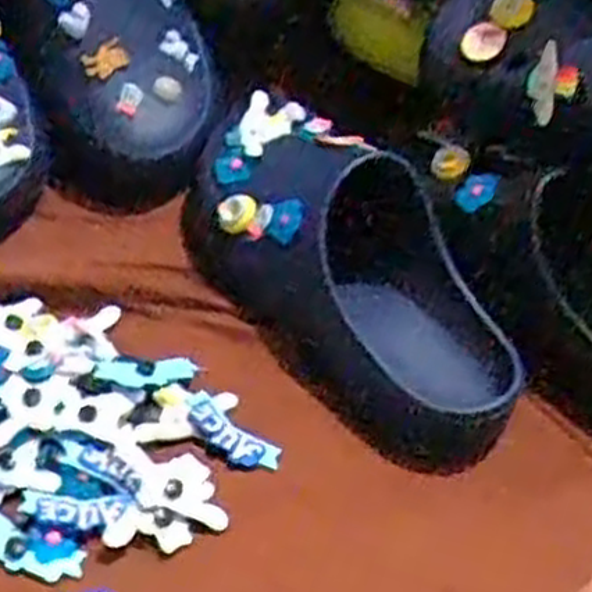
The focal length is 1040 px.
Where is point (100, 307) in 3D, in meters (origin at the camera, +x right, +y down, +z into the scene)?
(-0.120, 0.007, 0.636)

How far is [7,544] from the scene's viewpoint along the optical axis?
51.2 centimetres

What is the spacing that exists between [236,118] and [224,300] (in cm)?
12.1

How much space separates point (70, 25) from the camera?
2.155 feet

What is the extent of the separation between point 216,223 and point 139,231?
64 mm

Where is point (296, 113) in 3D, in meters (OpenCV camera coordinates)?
(0.000, -0.114, 0.668)

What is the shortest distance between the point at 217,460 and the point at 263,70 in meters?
0.37

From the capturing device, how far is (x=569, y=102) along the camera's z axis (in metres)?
0.60

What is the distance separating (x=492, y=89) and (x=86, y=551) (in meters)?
0.35

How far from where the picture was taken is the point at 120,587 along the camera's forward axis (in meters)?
0.50

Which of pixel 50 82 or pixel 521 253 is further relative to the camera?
pixel 50 82

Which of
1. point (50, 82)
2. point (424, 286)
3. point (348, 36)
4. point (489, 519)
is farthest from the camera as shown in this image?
point (348, 36)

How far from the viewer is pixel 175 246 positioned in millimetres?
666

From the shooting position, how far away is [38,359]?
0.58 meters

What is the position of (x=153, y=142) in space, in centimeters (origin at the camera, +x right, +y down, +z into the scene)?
(-9.1, -9.7, 67.3)

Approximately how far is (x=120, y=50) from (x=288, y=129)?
0.377 ft

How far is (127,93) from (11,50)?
76 millimetres

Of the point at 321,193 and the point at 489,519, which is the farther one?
the point at 321,193

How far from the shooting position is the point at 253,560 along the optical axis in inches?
20.57

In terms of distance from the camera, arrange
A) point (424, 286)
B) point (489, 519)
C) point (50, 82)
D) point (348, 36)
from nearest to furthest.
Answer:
point (489, 519)
point (424, 286)
point (50, 82)
point (348, 36)

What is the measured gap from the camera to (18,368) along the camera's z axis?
572 mm

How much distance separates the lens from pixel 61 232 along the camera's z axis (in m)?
0.66
